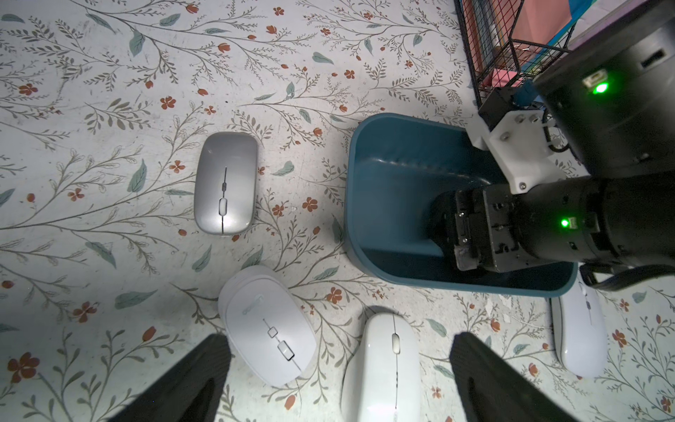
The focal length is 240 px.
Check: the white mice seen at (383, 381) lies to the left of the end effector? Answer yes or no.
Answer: No.
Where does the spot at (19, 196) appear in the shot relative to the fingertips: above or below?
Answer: Above.
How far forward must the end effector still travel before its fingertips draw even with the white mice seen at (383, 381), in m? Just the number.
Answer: 0.054
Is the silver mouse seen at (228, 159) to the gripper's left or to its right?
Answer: left
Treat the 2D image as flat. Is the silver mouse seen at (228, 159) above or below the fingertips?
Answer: Above.
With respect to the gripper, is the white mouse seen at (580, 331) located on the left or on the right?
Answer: right
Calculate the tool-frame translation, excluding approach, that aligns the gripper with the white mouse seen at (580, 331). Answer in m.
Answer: right by 0.269; down by 0.142
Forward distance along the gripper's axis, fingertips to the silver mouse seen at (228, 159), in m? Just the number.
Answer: 0.173
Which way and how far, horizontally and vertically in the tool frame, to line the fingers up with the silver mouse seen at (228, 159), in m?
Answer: left by 0.109; up by 0.023
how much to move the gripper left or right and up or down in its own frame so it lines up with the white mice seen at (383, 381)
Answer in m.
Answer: right by 0.039; down by 0.122
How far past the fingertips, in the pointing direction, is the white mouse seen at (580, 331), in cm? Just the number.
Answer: 11.4
